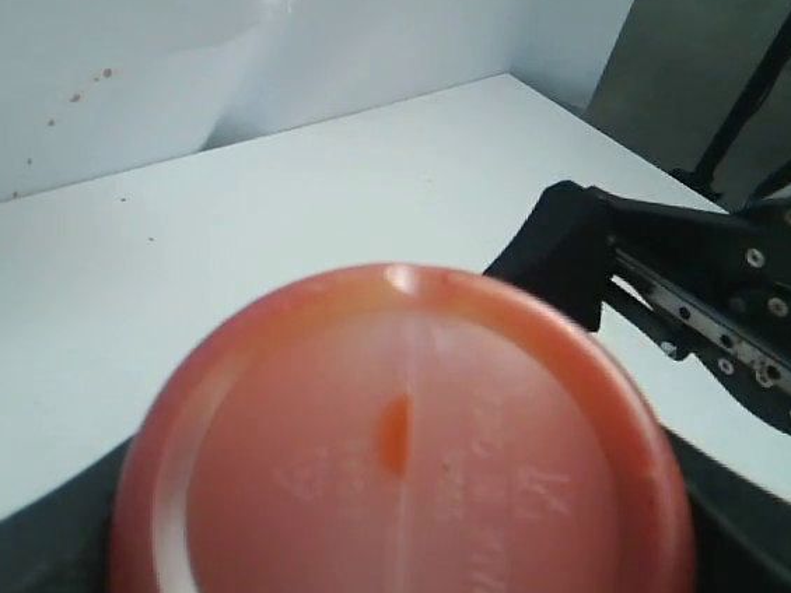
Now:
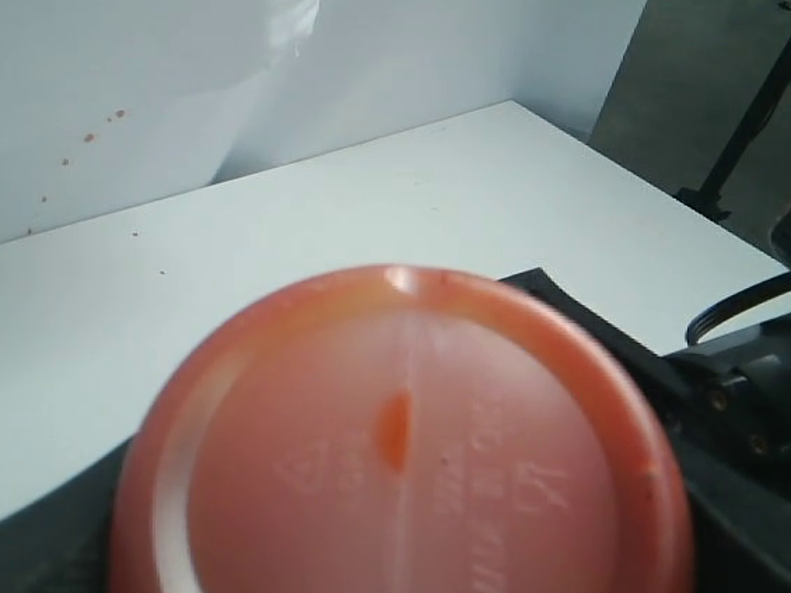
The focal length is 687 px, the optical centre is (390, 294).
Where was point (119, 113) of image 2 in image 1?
[106, 72]
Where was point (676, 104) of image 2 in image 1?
[671, 84]
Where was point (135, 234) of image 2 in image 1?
[123, 199]
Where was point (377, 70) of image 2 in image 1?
[372, 37]
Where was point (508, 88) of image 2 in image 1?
[504, 61]
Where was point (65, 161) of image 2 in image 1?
[50, 121]
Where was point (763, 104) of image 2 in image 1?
[759, 84]
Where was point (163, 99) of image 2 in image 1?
[152, 60]
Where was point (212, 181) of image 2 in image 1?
[202, 147]
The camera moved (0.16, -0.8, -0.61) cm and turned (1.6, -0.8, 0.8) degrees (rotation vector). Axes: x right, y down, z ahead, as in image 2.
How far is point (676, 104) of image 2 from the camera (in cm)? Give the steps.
Match in image 1: (671, 84)
Lens distortion: small
Without the rotation = (671, 84) rotated by (-1.6, 0.8, -0.8) degrees = (677, 100)
Disparity in y = 100 - 104 = -4 px, too small to triangulate
Depth by eye ~ 244.6 cm
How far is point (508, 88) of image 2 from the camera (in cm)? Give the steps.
Match in image 1: (504, 61)
Lens distortion: small
Without the rotation = (504, 61) rotated by (-1.6, 0.8, -0.8) degrees = (510, 80)
Disparity in y = 80 - 88 = -8 px, too small to triangulate
Depth by eye ~ 88.9 cm
